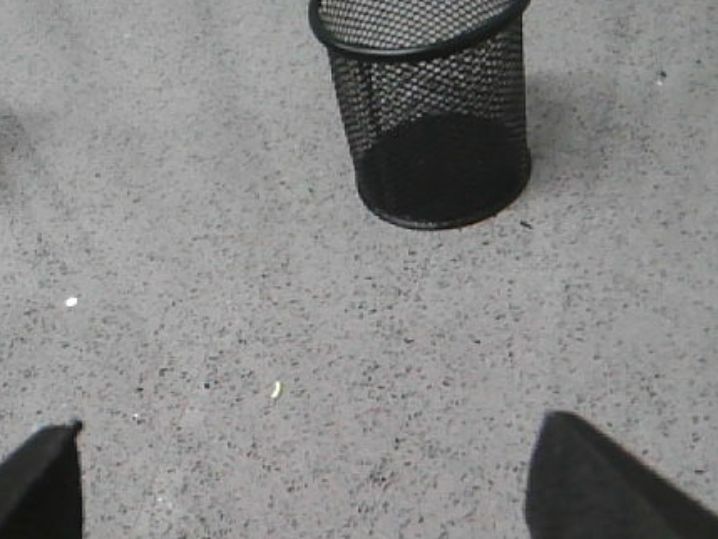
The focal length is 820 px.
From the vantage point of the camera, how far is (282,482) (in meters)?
0.295

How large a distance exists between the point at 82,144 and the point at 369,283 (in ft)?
0.702

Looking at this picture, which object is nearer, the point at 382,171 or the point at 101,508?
the point at 101,508

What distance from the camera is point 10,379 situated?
35.2 cm

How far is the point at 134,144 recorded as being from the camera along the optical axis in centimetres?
45.6

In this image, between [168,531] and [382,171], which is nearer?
[168,531]

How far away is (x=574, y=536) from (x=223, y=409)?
233 millimetres

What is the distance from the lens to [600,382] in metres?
0.301

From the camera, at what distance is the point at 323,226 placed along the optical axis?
38.3 cm

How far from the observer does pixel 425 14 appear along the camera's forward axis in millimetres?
377

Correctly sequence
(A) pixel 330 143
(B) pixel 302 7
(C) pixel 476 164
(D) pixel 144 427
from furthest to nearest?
(B) pixel 302 7, (A) pixel 330 143, (C) pixel 476 164, (D) pixel 144 427

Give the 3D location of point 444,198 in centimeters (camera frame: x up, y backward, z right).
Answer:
(3.1, -36.0, 3.7)

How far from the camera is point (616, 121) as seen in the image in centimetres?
39.6

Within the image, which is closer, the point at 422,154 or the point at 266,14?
the point at 422,154

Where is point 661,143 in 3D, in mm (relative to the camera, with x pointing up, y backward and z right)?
(57, -380, 136)

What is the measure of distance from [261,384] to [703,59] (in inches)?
10.65

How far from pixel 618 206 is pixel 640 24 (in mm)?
139

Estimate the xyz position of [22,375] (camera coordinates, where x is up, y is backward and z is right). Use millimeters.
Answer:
(-46, -352, -147)

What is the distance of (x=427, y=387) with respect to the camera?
312 mm

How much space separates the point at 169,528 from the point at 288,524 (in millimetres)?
44

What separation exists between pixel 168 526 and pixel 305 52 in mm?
299

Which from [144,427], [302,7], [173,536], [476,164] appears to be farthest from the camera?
[302,7]

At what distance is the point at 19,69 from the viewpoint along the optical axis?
540 mm
